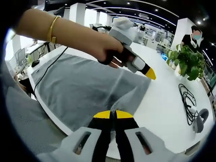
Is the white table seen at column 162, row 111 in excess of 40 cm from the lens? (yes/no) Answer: No
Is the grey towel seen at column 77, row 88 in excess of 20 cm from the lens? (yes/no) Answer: Yes
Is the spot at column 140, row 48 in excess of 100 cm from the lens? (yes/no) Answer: No
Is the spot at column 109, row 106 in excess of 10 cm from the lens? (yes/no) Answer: Yes
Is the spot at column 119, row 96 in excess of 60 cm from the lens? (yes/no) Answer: No
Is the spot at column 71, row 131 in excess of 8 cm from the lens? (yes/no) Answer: Yes
